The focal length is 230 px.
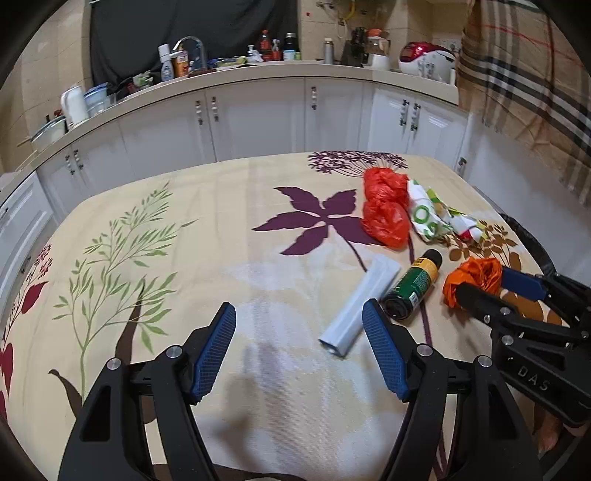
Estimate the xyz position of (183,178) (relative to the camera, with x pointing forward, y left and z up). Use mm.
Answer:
(310, 180, 109)

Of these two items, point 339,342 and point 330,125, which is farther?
point 330,125

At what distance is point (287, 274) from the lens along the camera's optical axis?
17.8cm

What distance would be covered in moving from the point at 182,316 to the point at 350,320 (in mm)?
121

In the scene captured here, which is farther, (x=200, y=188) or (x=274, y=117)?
(x=274, y=117)

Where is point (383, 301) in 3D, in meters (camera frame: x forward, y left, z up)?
(0.146, -0.059, -0.037)

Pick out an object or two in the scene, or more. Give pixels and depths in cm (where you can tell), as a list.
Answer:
- flowered tablecloth (222,229): 21.7 cm
- pale flattened carton (360,303)

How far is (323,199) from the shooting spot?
254 millimetres

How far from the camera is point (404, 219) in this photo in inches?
7.53

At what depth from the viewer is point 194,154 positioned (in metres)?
0.91

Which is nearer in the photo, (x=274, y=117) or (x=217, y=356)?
(x=217, y=356)

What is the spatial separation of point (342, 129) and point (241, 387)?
1163 millimetres

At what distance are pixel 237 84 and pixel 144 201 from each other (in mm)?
778

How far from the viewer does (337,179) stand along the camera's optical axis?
0.29m

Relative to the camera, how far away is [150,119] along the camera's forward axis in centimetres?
71.7

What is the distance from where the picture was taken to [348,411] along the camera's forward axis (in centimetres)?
10.5

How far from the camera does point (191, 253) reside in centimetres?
19.5

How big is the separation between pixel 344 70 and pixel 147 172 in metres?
1.05
